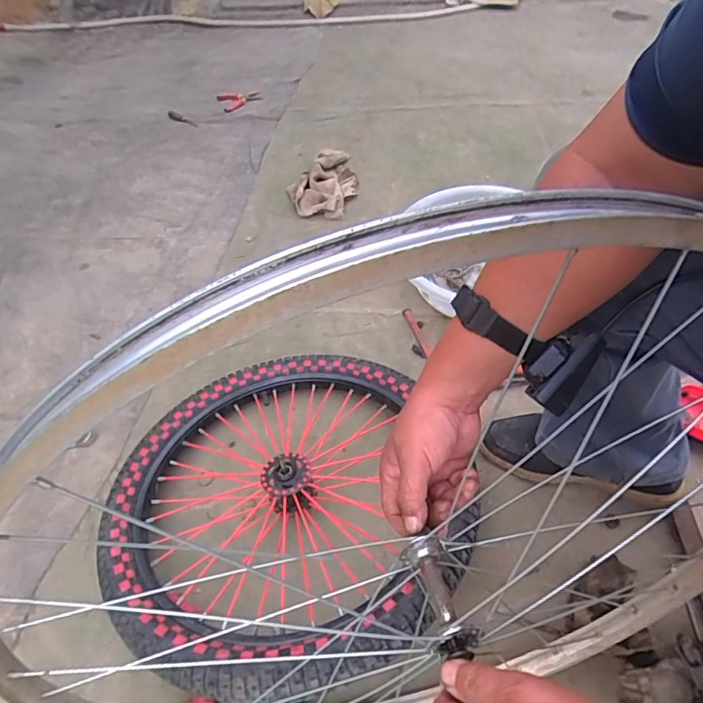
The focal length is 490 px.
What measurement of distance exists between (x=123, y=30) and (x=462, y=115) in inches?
68.25

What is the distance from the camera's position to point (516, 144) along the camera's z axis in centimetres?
127.3

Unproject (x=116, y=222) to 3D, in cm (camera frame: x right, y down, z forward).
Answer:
(-59.3, -32.5, 124.0)

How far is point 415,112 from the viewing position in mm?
1373

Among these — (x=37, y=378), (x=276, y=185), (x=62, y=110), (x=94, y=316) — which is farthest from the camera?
(x=62, y=110)

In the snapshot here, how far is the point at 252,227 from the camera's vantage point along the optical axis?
45.89 inches

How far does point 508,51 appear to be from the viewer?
58.27 inches

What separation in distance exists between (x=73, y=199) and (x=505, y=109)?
1.187 m

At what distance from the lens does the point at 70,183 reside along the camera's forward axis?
1351 mm

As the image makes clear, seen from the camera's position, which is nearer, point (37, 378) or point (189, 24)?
point (37, 378)

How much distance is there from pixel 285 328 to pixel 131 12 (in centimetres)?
224.1

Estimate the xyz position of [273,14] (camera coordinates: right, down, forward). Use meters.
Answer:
(-0.281, -1.211, 1.770)

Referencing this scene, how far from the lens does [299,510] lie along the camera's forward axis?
677 millimetres

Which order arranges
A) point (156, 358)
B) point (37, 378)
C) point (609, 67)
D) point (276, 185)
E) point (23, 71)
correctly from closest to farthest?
point (156, 358), point (37, 378), point (276, 185), point (609, 67), point (23, 71)

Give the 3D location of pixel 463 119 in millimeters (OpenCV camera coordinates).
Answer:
(300, -619, 1314)

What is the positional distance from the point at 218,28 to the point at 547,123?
129.2cm

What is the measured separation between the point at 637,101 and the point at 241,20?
1.956 metres

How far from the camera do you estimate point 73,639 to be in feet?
2.038

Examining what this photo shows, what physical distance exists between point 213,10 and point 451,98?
1.113 m

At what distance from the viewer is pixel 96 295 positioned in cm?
107.8

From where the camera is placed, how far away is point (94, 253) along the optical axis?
3.823 feet

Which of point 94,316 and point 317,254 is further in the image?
point 94,316

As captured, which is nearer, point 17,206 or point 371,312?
point 371,312
